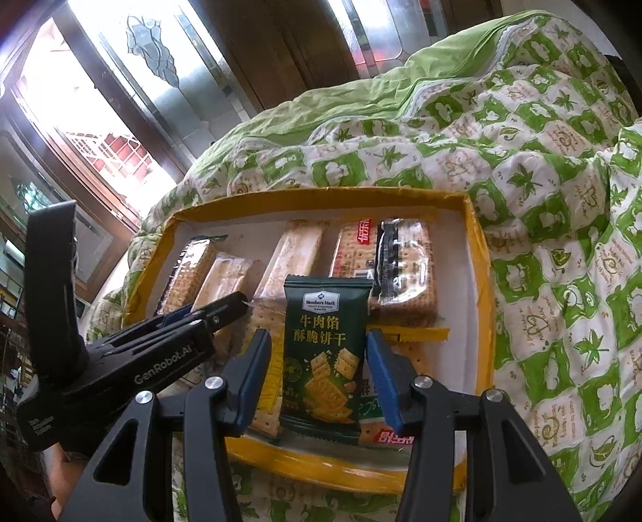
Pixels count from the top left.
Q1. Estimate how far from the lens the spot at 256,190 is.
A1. 22.4 cm.

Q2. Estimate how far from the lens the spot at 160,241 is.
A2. 23.1 cm.

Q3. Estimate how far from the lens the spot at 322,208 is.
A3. 19.9 cm.

